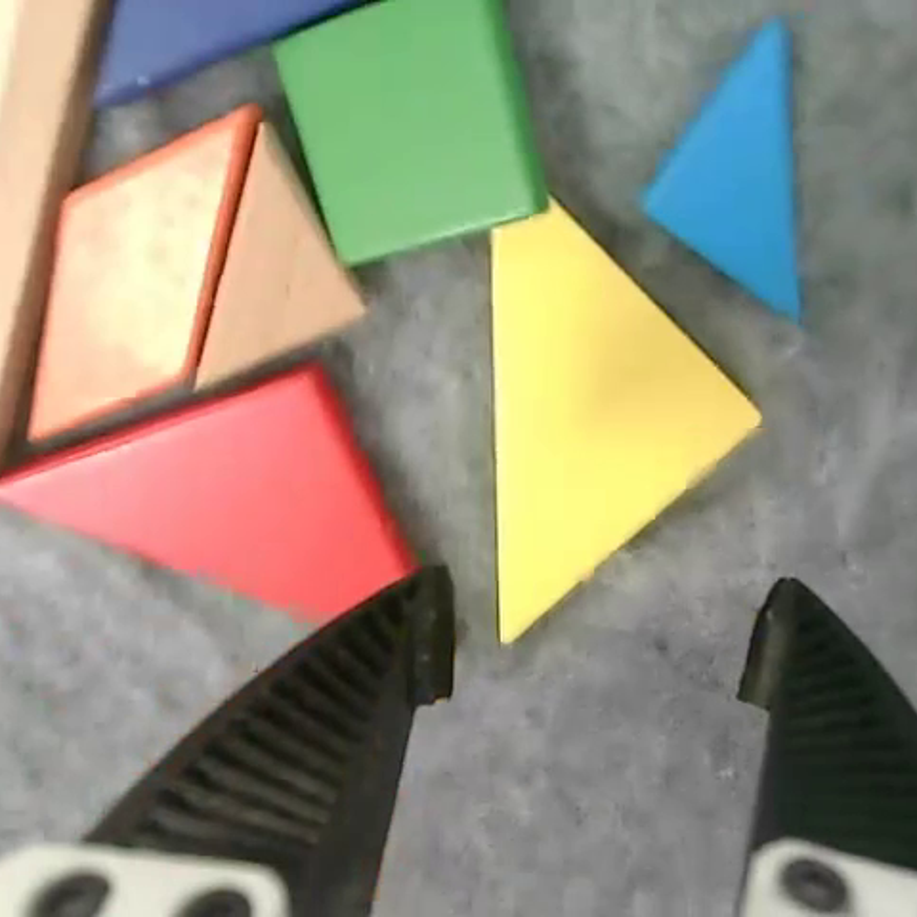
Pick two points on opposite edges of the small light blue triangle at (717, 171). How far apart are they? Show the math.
Actual size ≈ 2.2 cm
Edges: (657, 174), (794, 169)
Apparent size = √((794 - 657)² + (174 - 169)²) = 137 px
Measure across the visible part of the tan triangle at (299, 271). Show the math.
Actual size ≈ 2.2 cm
Edges: (227, 253), (355, 285)
Apparent size = √((355 - 227)² + (285 - 253)²) = 132 px
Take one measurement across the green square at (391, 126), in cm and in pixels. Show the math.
Actual size ≈ 3.7 cm
Edges: (301, 151), (522, 90)
Apparent size = √((522 - 301)² + (151 - 90)²) = 229 px
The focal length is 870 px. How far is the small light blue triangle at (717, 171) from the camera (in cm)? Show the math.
Distance = focal length · actual size / apparent size = 870 · 2.2 / 137 = 14.0 cm
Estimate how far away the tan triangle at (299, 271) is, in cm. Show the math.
Distance = focal length · actual size / apparent size = 870 · 2.2 / 132 = 14.5 cm
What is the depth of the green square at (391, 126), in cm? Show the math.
Distance = focal length · actual size / apparent size = 870 · 3.7 / 229 = 14.1 cm
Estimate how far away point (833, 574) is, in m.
0.178
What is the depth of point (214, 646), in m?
0.187
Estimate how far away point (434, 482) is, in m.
0.173
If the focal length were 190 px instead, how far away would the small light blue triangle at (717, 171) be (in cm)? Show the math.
Distance = focal length · actual size / apparent size = 190 · 2.2 / 137 = 3.1 cm
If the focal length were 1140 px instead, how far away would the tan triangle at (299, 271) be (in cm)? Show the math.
Distance = focal length · actual size / apparent size = 1140 · 2.2 / 132 = 19.0 cm
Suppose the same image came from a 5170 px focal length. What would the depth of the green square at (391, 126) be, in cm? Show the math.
Distance = focal length · actual size / apparent size = 5170 · 3.7 / 229 = 83.5 cm
